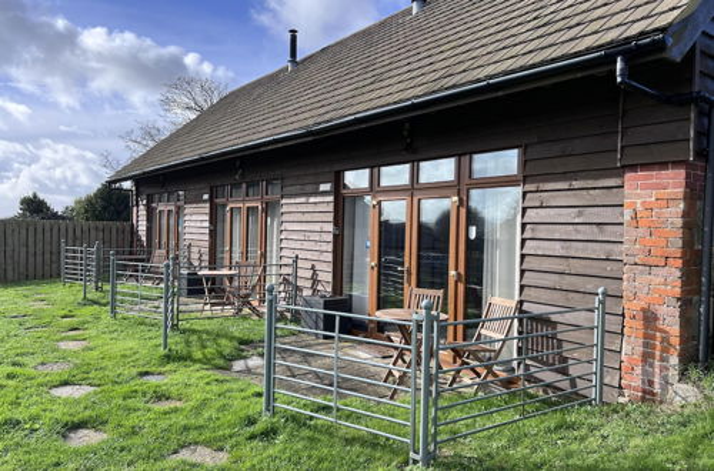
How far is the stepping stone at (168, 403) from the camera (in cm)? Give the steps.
Endpoints: (150, 403), (182, 403)
Physical span: about 28.2 cm
Span in pixels = 182 - 150 = 32 px
Focal length: about 540 px
Depth = focal length * physical span / span in pixels = 540 * 28.2 / 32 = 475.9 cm
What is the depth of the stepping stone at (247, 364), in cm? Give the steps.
Endpoints: (231, 364), (263, 363)
Physical span: about 36.8 cm
Span in pixels = sqrt((263 - 231)^2 + (364 - 363)^2) = 32 px
Depth = focal length * physical span / span in pixels = 540 * 36.8 / 32 = 621.0 cm
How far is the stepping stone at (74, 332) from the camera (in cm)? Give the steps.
Endpoints: (61, 334), (84, 330)
Physical span: about 34.2 cm
Span in pixels = sqrt((84 - 61)^2 + (334 - 330)^2) = 23 px
Depth = focal length * physical span / span in pixels = 540 * 34.2 / 23 = 803.0 cm
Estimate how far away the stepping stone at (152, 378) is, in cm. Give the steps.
Endpoints: (141, 378), (166, 378)
Physical span: about 25.6 cm
Span in pixels = 166 - 141 = 25 px
Depth = focal length * physical span / span in pixels = 540 * 25.6 / 25 = 553.0 cm
